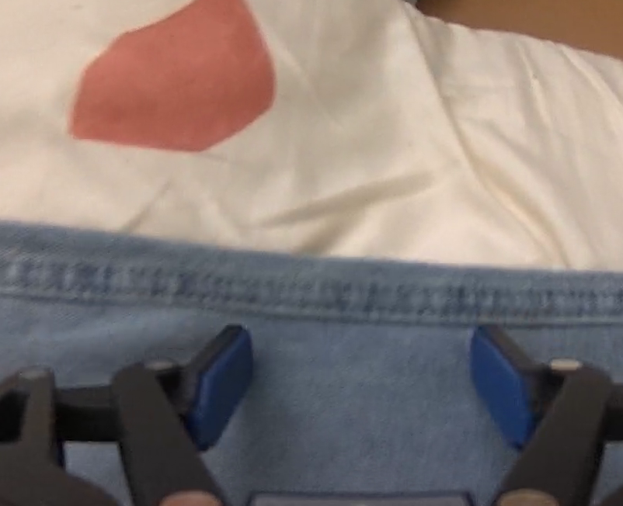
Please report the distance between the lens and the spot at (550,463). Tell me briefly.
That's 2.6 inches.

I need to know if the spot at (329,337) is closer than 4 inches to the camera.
No

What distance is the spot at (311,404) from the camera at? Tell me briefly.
The spot at (311,404) sits about 6.0 inches away.

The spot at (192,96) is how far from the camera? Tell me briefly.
Close to 6.8 inches.

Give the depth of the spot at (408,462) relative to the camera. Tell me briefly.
Approximately 5.9 inches.

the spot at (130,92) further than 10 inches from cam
No

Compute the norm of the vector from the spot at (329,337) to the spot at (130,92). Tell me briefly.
That's roughly 3.9 inches.

